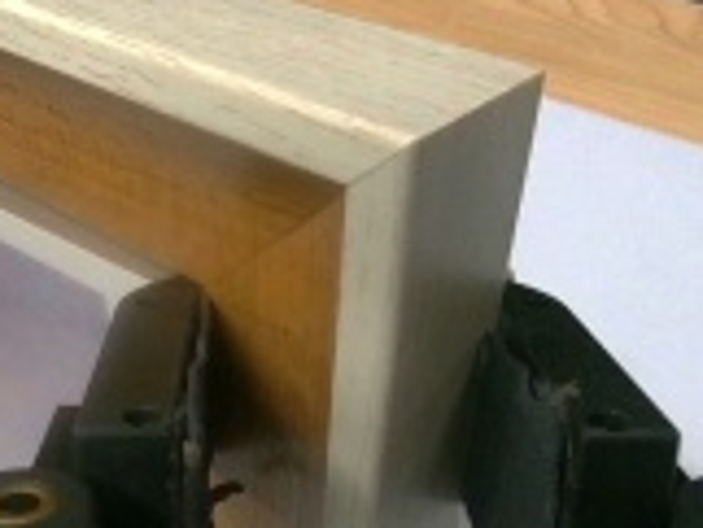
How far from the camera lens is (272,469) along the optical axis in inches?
3.56

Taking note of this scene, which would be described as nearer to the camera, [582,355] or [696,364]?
[582,355]

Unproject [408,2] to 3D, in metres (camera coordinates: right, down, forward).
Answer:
(0.025, -0.121, 0.451)

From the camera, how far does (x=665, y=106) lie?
0.378 m

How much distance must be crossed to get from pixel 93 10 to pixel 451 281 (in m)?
0.042

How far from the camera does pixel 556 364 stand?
8.5cm

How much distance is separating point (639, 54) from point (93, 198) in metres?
0.345

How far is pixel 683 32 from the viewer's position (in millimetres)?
405

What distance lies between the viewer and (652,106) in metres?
0.379

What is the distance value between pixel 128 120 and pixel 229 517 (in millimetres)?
42

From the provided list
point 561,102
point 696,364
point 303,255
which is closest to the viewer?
point 303,255

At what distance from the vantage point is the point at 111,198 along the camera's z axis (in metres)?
0.094

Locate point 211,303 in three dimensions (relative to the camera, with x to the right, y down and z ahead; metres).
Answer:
(-0.013, 0.004, 0.089)

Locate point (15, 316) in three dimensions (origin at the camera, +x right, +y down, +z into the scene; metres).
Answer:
(-0.048, 0.007, 0.131)

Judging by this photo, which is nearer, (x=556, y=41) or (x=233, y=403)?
(x=233, y=403)

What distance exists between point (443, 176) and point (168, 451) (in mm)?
30

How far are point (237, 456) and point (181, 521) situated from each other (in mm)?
24

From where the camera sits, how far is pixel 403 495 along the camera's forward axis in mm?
89

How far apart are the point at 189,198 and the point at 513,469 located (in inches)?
1.48

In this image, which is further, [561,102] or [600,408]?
[561,102]

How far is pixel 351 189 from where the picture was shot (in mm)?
72

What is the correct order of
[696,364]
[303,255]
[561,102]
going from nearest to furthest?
[303,255]
[696,364]
[561,102]

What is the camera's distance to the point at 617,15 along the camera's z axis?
420mm
